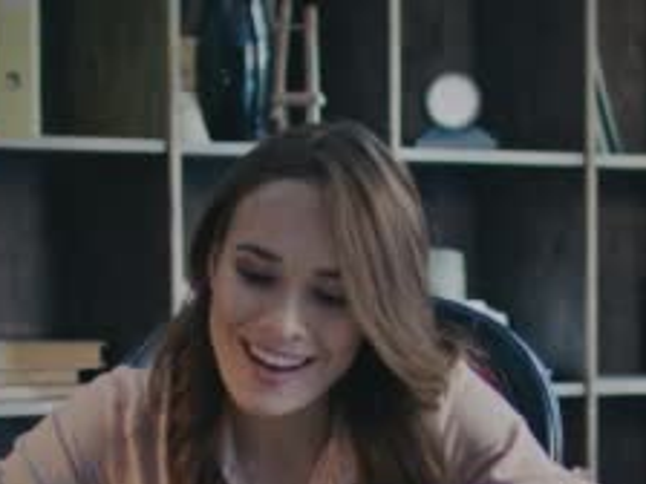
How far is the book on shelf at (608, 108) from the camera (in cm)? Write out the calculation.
Endpoints: (602, 64), (622, 152)
Actual size ≈ 17.2 cm
Size in pixels = √((622 − 602)² + (152 − 64)²) = 90 px
Focal length ≈ 2370 px
Depth = focal length × actual size / size in pixels = 2370 × 17.2 / 90 = 452.9 cm
